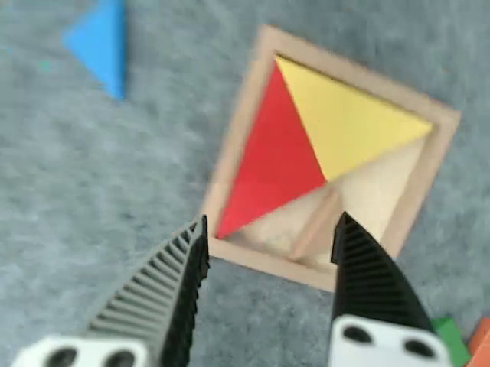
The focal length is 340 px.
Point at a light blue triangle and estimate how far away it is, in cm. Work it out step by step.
Location: (100, 42)
Opposite edges: (69, 49), (125, 49)
Size in pixels = 125 - 69 = 56 px
Physical size ≈ 2.5 cm
Depth = focal length × physical size / size in pixels = 340 × 2.5 / 56 = 15.2 cm
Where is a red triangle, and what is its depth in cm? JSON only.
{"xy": [268, 169], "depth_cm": 18.2}
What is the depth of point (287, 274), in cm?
19.8
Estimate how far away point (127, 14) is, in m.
0.17
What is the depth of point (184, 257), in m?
0.10
